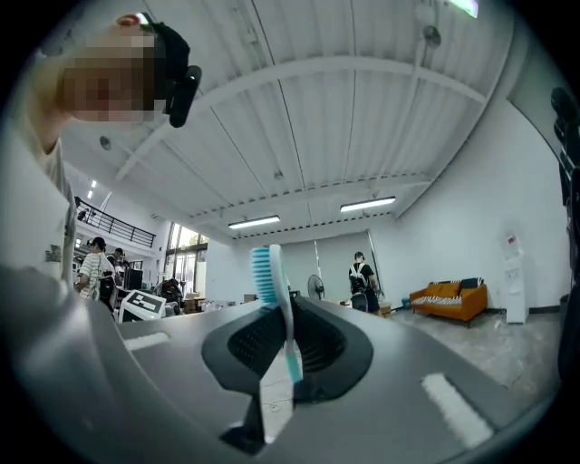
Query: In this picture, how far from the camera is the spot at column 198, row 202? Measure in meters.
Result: 2.389 m
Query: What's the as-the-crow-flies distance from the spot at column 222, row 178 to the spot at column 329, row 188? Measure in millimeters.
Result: 1780 mm
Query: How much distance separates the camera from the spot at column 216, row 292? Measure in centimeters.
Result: 406.1 cm
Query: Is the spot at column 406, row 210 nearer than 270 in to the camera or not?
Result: yes
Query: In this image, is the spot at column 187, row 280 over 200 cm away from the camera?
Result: yes
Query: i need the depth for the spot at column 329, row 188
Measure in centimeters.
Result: 229.1 cm
